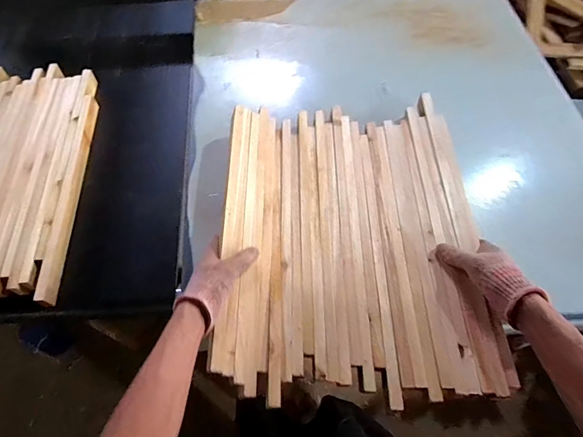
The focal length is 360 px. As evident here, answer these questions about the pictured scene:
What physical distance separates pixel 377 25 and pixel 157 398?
98.9cm

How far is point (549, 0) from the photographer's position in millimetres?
1128

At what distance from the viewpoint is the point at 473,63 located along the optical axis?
3.051 ft

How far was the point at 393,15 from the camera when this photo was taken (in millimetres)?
949

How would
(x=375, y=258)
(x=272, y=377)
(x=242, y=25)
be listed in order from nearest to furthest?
(x=272, y=377) < (x=375, y=258) < (x=242, y=25)

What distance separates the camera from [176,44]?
87.9cm

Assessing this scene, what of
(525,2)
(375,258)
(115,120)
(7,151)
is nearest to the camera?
(375,258)

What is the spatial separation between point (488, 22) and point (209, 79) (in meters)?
0.670

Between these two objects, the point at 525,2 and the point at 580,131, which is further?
the point at 525,2

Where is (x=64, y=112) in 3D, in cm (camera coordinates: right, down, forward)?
(-48.6, -22.8, 71.3)

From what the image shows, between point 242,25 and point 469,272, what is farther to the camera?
point 242,25

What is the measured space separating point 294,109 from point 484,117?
49.7 centimetres

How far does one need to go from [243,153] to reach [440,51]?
0.633 meters

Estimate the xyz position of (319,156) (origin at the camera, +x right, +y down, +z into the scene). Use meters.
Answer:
(0.050, -0.119, 0.686)

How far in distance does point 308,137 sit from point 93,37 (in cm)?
67.5

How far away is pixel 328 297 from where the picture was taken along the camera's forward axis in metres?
0.566

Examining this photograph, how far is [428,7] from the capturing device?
36.24 inches

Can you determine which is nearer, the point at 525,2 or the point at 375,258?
the point at 375,258

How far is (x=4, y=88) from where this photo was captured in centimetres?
74.2

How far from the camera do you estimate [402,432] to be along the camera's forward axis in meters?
1.448

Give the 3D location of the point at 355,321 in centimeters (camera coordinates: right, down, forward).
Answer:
(9.5, 15.7, 55.2)

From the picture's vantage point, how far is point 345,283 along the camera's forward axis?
577 mm

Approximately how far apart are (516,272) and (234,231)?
1.353 feet
